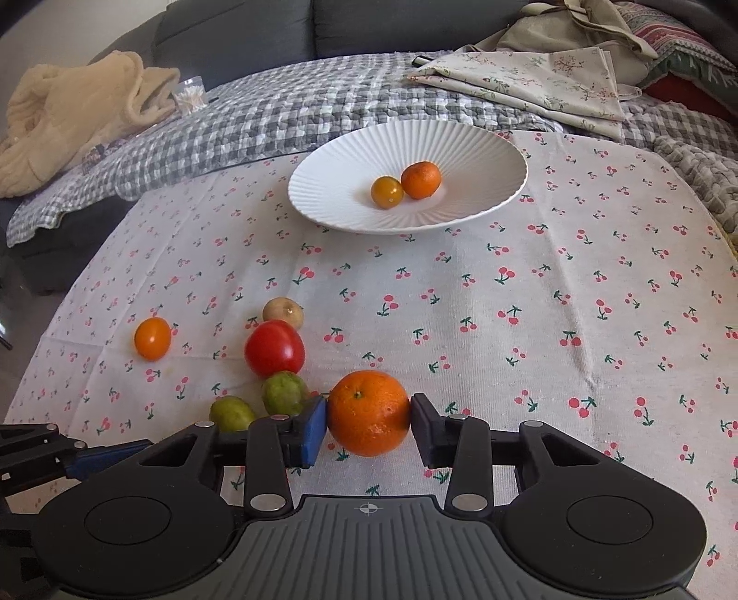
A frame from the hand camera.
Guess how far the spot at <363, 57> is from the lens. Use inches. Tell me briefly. The spot at <363, 57> appears at a camera distance of 25.4 in.
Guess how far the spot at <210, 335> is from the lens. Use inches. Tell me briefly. The spot at <210, 335> appears at a camera distance of 9.8 in.
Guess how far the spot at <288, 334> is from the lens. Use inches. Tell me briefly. The spot at <288, 334> appears at a camera distance of 8.0 in.
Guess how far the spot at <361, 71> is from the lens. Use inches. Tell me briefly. The spot at <361, 71> appears at a camera distance of 20.0 in.
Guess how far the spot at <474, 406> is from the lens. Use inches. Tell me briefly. The spot at <474, 406> appears at a camera distance of 7.0 in.
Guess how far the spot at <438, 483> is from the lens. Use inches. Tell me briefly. The spot at <438, 483> appears at a camera distance of 6.2 in.
